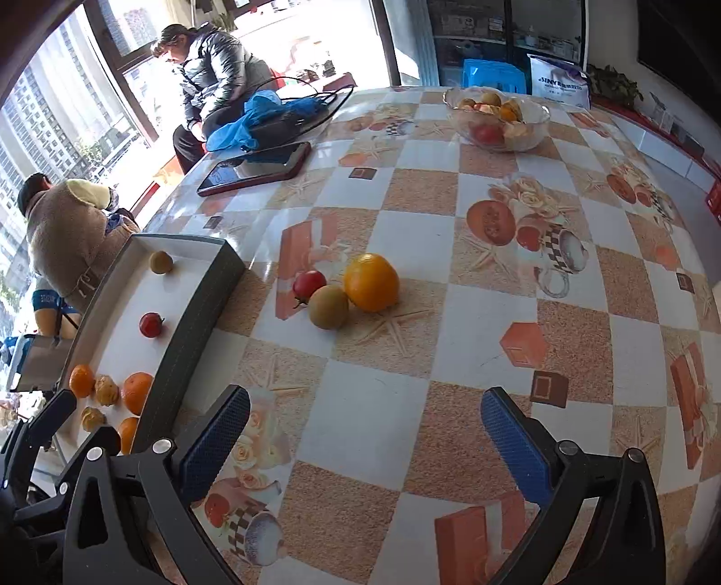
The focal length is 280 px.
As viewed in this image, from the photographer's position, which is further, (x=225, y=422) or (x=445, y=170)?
(x=445, y=170)

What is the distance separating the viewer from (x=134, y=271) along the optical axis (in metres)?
0.268

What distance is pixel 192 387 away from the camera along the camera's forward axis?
178mm

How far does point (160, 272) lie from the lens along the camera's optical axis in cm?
23.6

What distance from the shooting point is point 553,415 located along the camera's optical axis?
124 millimetres

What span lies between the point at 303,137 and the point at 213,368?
1.051 feet

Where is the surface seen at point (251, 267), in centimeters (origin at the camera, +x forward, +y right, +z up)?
(22.3, -9.6, 3.4)

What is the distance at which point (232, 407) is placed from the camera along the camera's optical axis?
0.090 m

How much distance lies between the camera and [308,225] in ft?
0.759

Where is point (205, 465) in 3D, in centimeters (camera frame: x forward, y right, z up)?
(6.5, -4.9, -4.9)

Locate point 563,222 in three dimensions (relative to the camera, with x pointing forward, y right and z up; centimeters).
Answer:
(18.4, 17.0, 7.2)

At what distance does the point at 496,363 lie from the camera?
14.7cm

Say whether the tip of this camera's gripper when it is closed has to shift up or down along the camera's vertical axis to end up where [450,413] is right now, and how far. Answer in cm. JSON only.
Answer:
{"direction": "down", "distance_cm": 2.2}

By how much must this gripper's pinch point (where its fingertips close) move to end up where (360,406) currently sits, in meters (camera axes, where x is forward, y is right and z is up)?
(0.022, -0.003, -0.020)

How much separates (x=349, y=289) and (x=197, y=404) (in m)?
0.142

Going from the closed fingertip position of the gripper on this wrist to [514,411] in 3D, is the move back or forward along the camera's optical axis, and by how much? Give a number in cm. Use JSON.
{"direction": "back", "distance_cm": 4.6}

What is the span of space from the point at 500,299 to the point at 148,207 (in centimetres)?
213.1

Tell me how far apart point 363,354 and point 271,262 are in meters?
0.114

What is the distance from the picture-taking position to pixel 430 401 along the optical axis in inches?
5.73

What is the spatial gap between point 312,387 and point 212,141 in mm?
448

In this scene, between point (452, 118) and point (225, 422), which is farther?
point (452, 118)

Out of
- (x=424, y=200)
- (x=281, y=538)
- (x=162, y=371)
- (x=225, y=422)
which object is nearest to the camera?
(x=225, y=422)

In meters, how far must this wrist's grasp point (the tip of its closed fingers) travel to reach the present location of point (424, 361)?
0.044

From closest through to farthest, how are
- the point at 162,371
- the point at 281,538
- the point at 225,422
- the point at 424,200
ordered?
the point at 225,422 → the point at 281,538 → the point at 162,371 → the point at 424,200

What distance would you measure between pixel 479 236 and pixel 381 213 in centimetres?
8.2

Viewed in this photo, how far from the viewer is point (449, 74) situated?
43.80 inches

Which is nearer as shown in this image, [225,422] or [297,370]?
[225,422]
